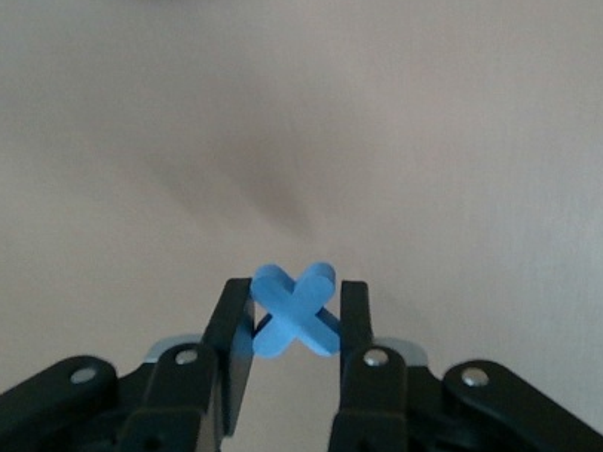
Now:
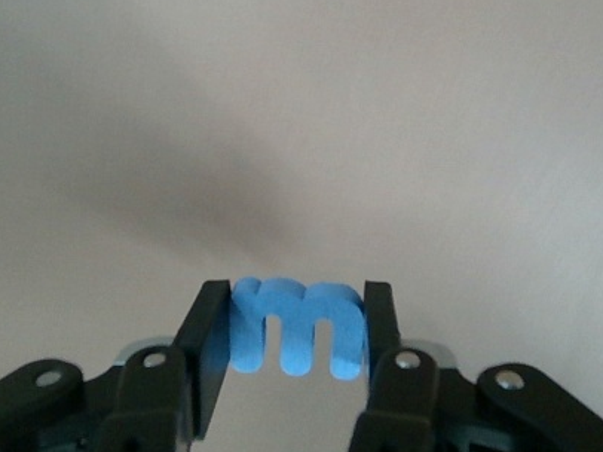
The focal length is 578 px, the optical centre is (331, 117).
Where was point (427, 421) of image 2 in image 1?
on the gripper
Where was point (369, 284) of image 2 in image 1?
on the gripper
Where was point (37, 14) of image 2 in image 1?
[13, 328]
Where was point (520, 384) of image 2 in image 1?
on the gripper
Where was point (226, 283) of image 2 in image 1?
on the gripper
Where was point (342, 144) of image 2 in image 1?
out of view
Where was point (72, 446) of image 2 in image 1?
on the gripper
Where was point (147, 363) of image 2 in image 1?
on the gripper
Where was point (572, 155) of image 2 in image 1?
out of view
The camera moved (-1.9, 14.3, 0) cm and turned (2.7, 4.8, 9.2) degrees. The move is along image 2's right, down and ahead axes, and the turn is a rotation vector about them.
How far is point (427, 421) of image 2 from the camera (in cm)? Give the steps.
In image 1: it moves with the camera, so can't triangulate
Depth ≈ 9.3 cm
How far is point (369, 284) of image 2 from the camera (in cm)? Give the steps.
In image 1: it moves with the camera, so can't triangulate
Depth ≈ 16.0 cm
